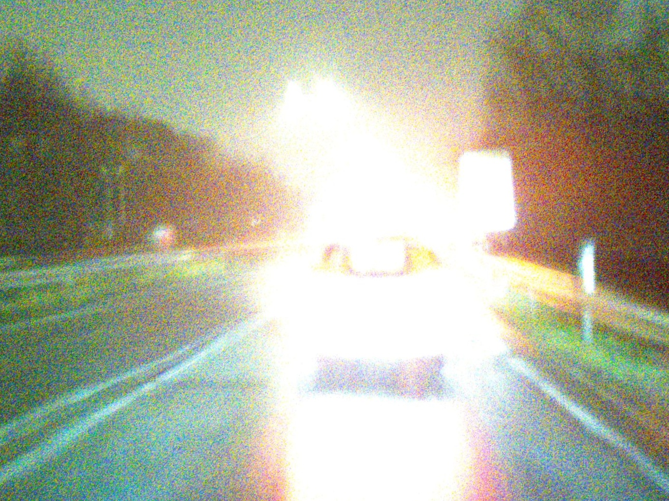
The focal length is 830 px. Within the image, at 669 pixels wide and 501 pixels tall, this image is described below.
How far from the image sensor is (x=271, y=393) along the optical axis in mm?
7944

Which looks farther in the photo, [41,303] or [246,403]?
[41,303]

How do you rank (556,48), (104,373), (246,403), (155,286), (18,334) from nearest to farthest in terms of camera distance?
(246,403) → (104,373) → (18,334) → (155,286) → (556,48)

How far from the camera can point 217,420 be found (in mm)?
6964

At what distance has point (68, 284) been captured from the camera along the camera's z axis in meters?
18.9

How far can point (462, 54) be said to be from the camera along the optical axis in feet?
129

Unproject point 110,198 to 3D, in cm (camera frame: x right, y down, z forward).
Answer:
(-1427, -315, 5272)

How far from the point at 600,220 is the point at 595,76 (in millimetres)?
19629

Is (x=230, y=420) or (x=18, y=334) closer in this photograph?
(x=230, y=420)

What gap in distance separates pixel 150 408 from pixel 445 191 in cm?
3385

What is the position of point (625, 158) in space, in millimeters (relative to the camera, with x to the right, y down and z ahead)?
(7666, -2314, 21834)

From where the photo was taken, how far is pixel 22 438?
640cm

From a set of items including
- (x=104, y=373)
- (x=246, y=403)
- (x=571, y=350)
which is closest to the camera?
(x=246, y=403)

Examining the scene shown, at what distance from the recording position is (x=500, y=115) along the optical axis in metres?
39.5

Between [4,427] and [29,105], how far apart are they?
4061cm

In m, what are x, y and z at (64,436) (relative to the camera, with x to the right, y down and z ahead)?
(-2.09, 1.37, 6.46)

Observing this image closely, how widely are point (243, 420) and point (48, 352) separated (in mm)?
4752

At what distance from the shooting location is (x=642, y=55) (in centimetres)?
3723

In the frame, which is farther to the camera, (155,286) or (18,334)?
(155,286)

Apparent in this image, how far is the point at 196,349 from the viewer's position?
36.0ft

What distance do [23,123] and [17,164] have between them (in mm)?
2105

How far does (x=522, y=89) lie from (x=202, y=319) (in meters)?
28.3

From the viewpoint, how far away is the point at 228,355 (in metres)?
10.6
